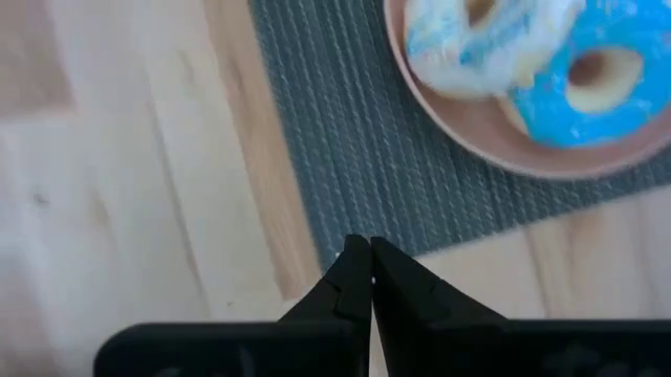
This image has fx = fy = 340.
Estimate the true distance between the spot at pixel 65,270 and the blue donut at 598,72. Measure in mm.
~311 mm
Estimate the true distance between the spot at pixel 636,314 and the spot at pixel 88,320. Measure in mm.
~339 mm
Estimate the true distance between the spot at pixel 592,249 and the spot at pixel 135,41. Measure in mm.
~309 mm
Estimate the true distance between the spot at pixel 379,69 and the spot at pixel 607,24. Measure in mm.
~112 mm
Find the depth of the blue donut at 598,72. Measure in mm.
~170 mm
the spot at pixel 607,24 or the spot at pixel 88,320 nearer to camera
The spot at pixel 607,24
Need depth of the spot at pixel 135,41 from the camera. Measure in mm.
~200 mm
